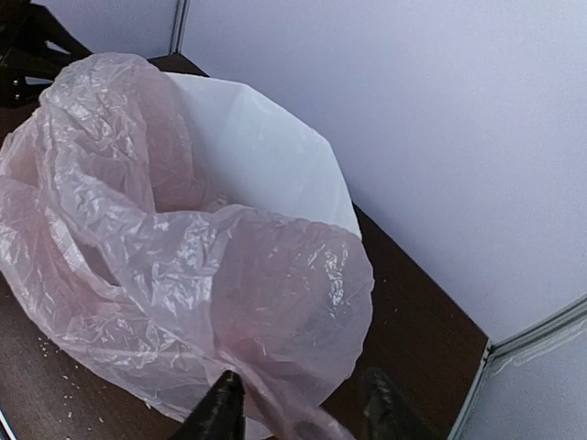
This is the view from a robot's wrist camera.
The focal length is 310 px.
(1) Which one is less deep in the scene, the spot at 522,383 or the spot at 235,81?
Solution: the spot at 522,383
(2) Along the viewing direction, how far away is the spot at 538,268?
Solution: 43.4 cm
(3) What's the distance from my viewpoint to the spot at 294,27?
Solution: 55.4 cm
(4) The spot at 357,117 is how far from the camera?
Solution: 56.3 cm
